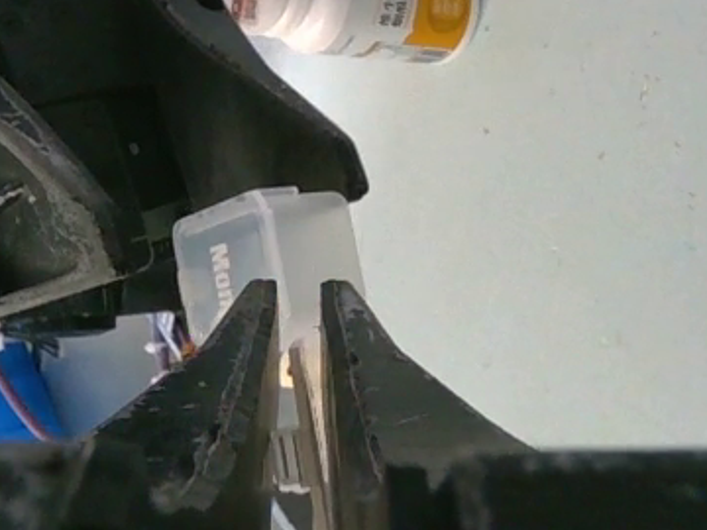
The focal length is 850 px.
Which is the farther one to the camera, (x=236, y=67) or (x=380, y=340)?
(x=236, y=67)

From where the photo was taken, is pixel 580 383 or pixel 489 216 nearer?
pixel 580 383

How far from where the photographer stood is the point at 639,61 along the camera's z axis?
310 millimetres

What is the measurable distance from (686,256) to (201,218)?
0.19 m

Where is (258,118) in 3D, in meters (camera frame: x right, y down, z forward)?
(-0.022, -0.033, 0.190)

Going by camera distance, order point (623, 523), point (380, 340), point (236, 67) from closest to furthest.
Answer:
1. point (623, 523)
2. point (380, 340)
3. point (236, 67)

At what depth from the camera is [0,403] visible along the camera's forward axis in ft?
2.90

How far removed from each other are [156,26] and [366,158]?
9.20 inches

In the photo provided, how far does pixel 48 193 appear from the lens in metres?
0.16

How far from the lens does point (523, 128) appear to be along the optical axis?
35.7cm

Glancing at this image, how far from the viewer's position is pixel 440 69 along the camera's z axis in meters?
0.39

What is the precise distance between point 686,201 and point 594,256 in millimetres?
45

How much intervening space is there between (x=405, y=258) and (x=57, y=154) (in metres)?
0.28

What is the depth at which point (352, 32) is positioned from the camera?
1.111ft

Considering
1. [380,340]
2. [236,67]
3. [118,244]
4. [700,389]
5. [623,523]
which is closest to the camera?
[623,523]

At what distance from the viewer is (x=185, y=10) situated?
0.697 ft

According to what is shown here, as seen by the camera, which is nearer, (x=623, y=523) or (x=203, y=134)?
(x=623, y=523)

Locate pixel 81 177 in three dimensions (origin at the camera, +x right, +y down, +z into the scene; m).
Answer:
(-0.050, -0.016, 0.151)

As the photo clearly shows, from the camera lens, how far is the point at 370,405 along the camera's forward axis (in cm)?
8.9

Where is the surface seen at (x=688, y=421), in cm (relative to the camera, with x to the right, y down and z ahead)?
(11.6, 5.4, 30.7)

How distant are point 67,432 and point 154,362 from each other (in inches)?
10.28

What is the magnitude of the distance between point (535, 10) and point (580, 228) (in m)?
0.09

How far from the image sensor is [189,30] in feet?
0.68
